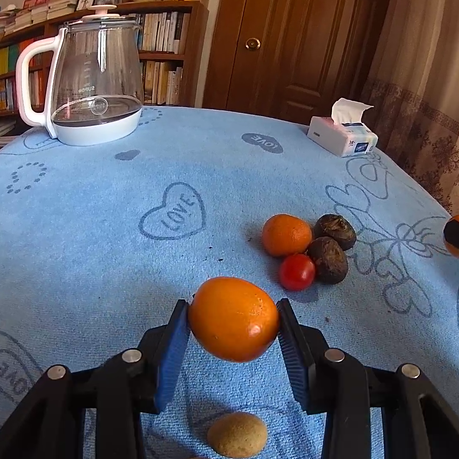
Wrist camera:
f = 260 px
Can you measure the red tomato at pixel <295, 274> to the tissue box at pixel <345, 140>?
13.3in
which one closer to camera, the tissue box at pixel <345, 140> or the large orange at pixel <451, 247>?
the large orange
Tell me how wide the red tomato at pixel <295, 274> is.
1.1in
